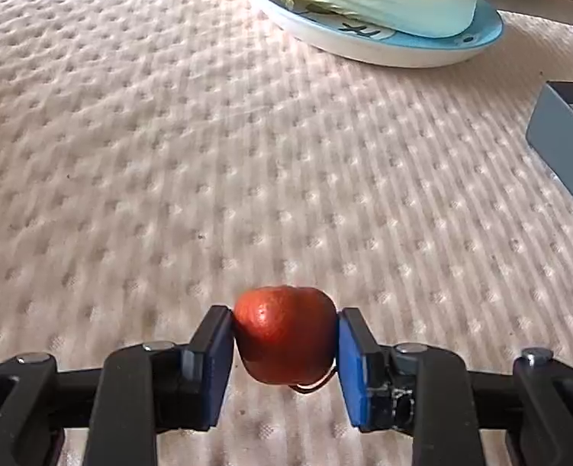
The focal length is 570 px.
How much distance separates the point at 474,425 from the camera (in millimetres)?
79

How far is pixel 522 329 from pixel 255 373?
0.443 feet

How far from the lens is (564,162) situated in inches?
12.08

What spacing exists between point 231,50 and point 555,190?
0.748 feet

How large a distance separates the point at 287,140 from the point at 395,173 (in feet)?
0.20

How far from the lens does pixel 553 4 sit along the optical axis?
219.3 centimetres

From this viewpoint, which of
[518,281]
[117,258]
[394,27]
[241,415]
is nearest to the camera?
[241,415]

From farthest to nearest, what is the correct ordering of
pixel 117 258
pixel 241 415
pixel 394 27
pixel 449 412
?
pixel 394 27, pixel 117 258, pixel 241 415, pixel 449 412

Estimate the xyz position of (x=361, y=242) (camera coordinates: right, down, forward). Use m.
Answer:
(0.034, 0.004, 0.257)

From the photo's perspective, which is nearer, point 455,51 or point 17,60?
point 17,60

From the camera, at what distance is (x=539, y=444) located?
7.6 cm

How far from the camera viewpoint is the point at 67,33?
363 millimetres

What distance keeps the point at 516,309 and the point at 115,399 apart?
0.20 m

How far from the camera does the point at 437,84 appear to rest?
1.238ft

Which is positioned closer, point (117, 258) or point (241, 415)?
point (241, 415)

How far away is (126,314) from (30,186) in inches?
3.49

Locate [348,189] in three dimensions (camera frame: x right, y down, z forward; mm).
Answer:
(31, -22, 282)

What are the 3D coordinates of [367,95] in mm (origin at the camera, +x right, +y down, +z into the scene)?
(51, -87, 350)

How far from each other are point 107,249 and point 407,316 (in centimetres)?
12.8

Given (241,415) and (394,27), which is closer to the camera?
(241,415)

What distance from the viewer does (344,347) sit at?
0.14 m

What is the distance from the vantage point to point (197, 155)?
284 millimetres

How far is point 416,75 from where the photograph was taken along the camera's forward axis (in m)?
0.38
